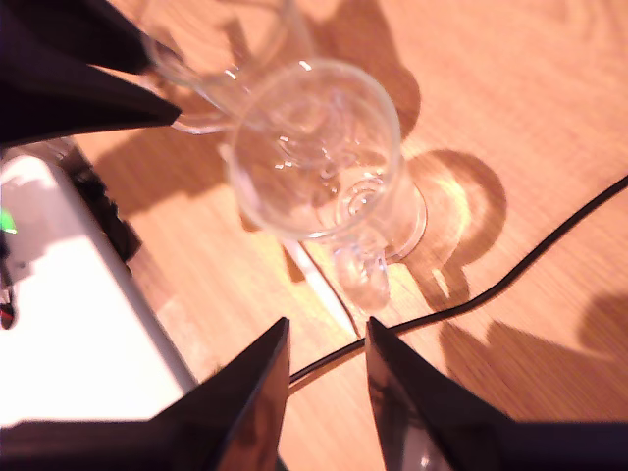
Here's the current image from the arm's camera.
Can you tell if the surface at <178, 248> is closer to the camera than the surface at <329, 365>?
1. Yes
2. No
Answer: 2.
How much is the distance from the surface at <312, 307> to the surface at <202, 386>?
1. 27 inches
2. 7 inches
3. 14 inches
4. 3 inches
Answer: 2.
What distance separates the surface at <479, 38> from the camera?
1. 2 inches
2. 10 inches
3. 3 inches
4. 5 inches
Answer: 2.
Is the surface at <333, 431> less than 6 inches out from the lens?
1. Yes
2. No
Answer: 2.
